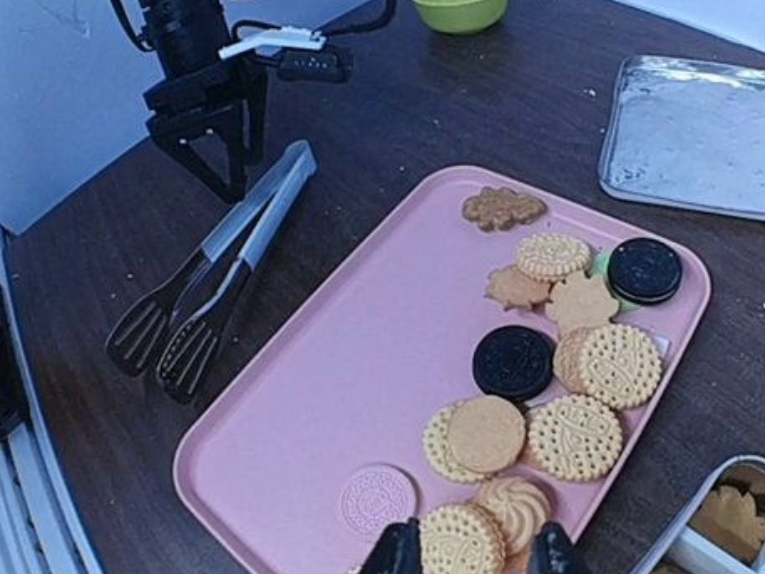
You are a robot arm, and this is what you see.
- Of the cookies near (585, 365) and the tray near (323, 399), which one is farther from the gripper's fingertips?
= tray
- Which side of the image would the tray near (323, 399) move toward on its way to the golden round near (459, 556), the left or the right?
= right
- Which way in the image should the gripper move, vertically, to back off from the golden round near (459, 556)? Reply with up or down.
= up
